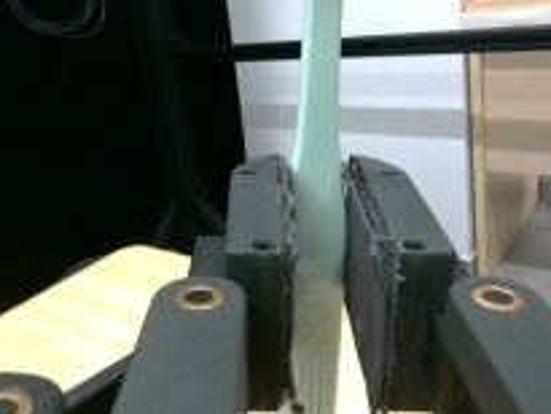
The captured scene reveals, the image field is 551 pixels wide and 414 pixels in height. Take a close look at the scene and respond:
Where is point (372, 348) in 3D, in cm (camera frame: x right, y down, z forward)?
(1.4, 2.0, 8.7)

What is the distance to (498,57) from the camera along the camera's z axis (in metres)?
1.314

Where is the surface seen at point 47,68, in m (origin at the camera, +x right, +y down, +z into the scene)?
(-0.560, -0.339, 1.400)

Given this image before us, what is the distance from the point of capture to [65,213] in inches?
59.42

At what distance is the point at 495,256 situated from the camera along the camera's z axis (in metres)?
1.587

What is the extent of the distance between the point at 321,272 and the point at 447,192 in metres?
1.437

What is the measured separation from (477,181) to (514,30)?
516 millimetres

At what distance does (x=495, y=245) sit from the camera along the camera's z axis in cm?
157.9

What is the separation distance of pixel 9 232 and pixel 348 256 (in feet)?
4.761

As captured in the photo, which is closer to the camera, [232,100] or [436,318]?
[436,318]

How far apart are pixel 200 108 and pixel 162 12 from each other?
0.948ft

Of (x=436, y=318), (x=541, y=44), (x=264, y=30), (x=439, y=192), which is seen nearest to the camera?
(x=436, y=318)

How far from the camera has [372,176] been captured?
0.106 m

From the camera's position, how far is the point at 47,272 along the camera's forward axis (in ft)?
4.923

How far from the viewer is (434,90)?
140.4cm

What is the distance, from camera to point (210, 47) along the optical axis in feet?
4.637

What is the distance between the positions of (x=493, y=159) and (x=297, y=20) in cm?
62.2

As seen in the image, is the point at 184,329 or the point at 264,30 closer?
the point at 184,329

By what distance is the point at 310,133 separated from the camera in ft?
0.356

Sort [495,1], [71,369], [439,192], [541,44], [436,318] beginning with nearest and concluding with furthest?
1. [436,318]
2. [71,369]
3. [541,44]
4. [495,1]
5. [439,192]

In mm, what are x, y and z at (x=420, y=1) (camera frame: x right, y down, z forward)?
(329, -467, 1303)

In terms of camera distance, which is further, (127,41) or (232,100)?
(232,100)
